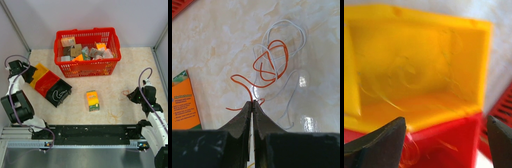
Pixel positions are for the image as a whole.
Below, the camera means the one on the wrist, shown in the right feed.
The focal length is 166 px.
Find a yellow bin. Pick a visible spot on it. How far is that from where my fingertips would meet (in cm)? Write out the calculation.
Where the fingertips would meet: pixel (445, 120), depth ≈ 14.9 cm
Yellow bin: pixel (412, 65), depth ≈ 24.1 cm
Forward = object depth - fingertip depth = 24.1 - 14.9 = 9.2 cm
Right of the fingertips ≈ -4.7 cm
Down from the fingertips ≈ -6.9 cm
Straight-line distance = √(forward² + right² + down²) = √(9.2² + (-4.7)² + (-6.9)²) = 12.4 cm
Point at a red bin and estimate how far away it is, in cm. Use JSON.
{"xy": [442, 149], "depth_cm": 31.8}
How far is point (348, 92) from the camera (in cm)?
17.0
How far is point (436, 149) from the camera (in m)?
0.313
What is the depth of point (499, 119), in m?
0.347
